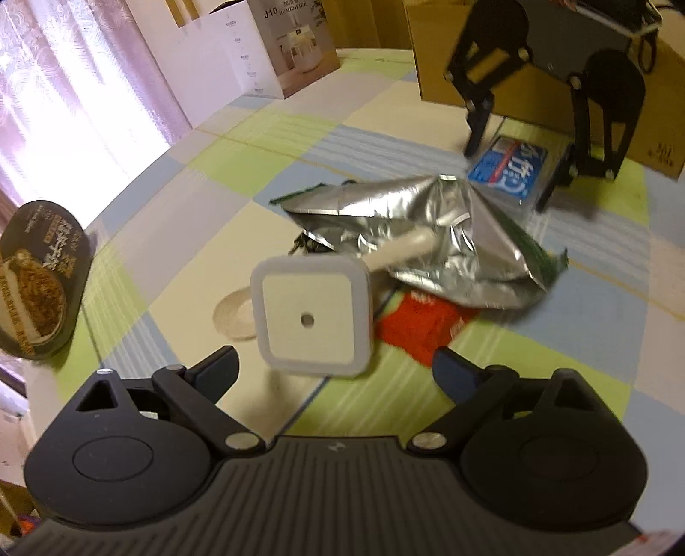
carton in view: YES.
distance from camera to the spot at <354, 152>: 30.6 centimetres.
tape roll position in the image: No tape roll visible.
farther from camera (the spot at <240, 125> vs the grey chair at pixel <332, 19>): Not in view.
